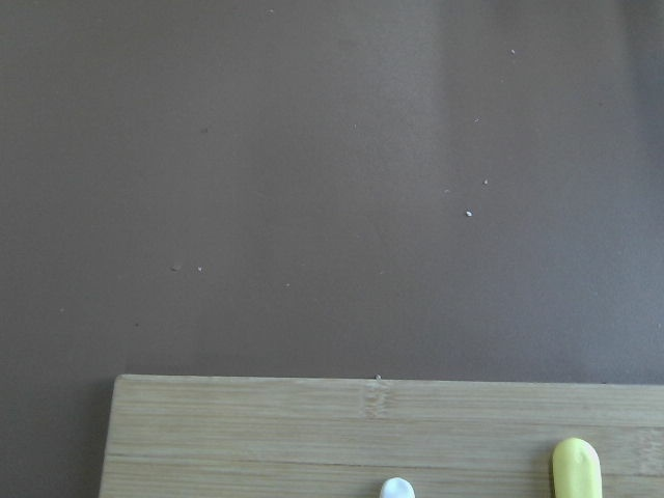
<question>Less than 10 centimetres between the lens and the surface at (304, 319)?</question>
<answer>no</answer>
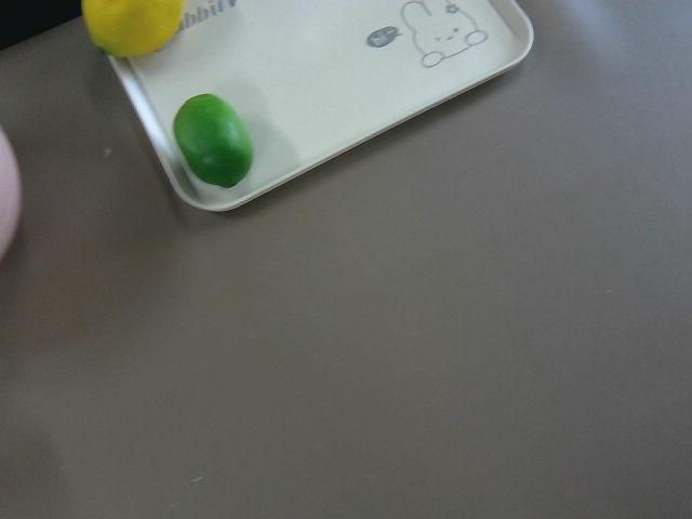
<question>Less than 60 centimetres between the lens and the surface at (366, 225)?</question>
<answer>yes</answer>
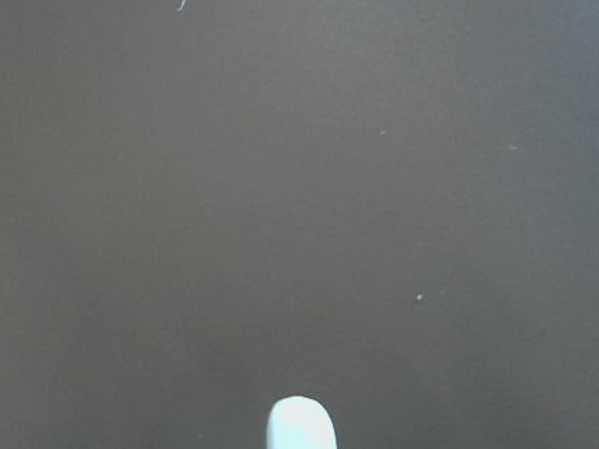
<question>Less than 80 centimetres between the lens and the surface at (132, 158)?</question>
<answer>yes</answer>
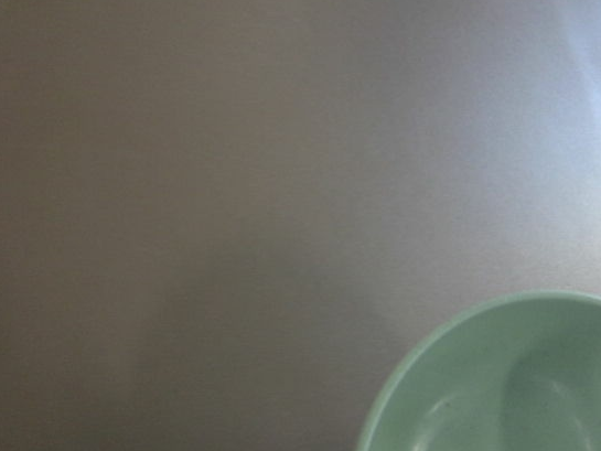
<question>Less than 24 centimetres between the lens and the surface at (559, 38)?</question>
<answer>no</answer>
